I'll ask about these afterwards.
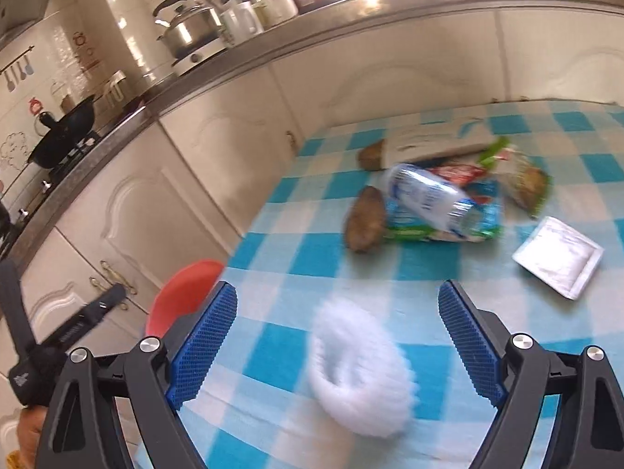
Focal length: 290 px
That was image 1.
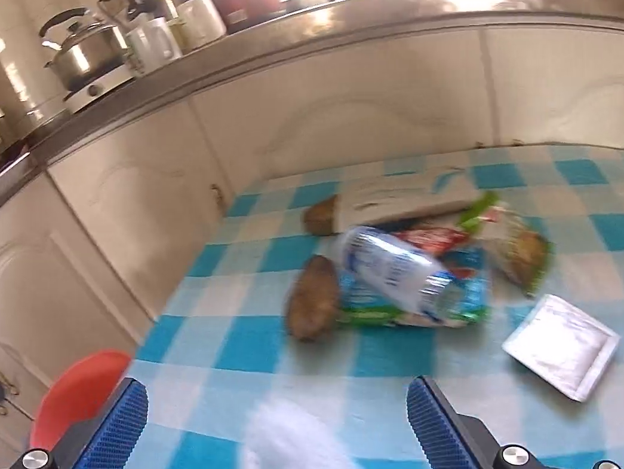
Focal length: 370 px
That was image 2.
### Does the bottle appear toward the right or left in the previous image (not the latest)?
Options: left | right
right

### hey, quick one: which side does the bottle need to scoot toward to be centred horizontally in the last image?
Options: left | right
left

